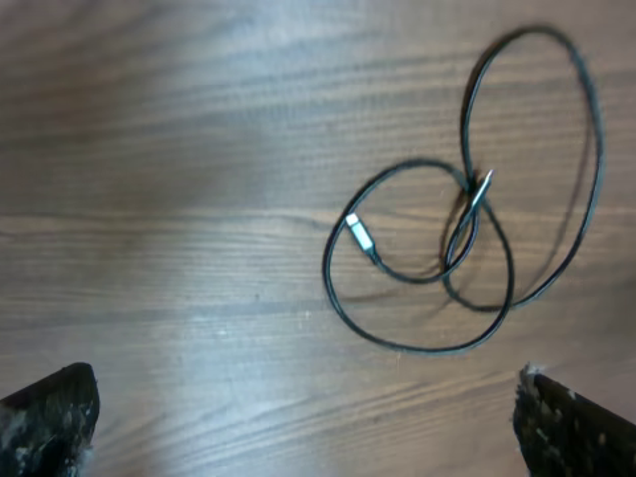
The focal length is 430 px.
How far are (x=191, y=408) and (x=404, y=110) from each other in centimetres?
27.7

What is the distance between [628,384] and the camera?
18.73 inches

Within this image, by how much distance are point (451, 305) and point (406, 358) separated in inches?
2.39

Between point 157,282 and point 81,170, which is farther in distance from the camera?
point 157,282

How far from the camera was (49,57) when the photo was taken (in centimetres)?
23.4

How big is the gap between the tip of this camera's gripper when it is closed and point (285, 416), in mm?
294

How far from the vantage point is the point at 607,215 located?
0.383 meters

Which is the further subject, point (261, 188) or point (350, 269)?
point (350, 269)

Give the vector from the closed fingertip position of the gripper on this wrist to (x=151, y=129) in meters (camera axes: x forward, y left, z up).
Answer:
(0.165, 0.099, 0.101)

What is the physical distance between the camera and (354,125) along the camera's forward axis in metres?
0.293

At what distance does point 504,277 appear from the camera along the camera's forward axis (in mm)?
375

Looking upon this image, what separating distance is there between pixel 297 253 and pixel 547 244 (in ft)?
0.734

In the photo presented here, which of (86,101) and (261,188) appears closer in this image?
(86,101)

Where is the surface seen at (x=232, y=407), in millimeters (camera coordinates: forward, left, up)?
(346, 69, -136)

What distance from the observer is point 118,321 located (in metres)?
0.296

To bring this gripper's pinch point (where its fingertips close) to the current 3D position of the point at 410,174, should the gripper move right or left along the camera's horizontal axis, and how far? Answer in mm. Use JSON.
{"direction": "right", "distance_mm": 70}

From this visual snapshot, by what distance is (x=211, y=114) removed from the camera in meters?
0.267

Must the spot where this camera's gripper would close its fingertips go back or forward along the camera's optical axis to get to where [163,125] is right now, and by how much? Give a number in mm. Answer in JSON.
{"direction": "forward", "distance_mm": 166}

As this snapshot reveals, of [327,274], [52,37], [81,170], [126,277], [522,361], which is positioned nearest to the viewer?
[52,37]

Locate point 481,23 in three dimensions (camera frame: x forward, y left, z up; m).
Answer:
(0.293, -0.111, 0.147)

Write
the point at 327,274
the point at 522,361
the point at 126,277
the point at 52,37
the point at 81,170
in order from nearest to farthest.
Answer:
the point at 52,37 → the point at 81,170 → the point at 126,277 → the point at 327,274 → the point at 522,361

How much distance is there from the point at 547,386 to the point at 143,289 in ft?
0.872

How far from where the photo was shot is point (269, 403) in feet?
1.163

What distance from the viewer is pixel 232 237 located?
29.8 centimetres

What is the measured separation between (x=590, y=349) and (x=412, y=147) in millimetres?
303

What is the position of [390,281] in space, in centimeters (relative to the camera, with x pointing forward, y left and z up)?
(34.5, -5.7, -3.4)

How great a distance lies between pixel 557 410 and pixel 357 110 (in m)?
0.242
